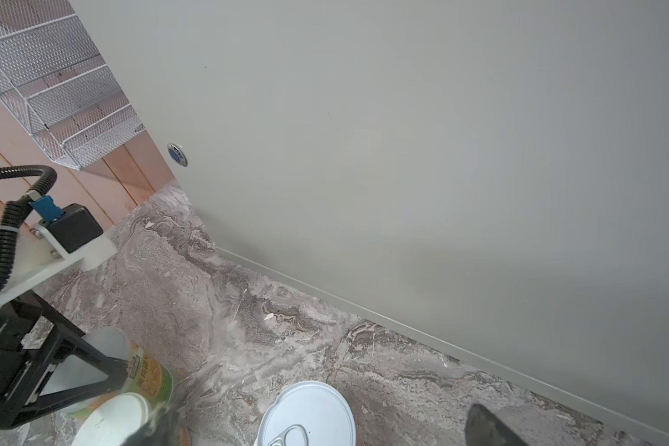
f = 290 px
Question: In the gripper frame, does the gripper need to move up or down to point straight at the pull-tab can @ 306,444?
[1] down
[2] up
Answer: 1

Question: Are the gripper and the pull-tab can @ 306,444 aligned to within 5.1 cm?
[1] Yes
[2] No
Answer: 2

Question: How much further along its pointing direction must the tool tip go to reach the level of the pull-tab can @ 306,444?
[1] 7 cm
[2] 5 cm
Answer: 1

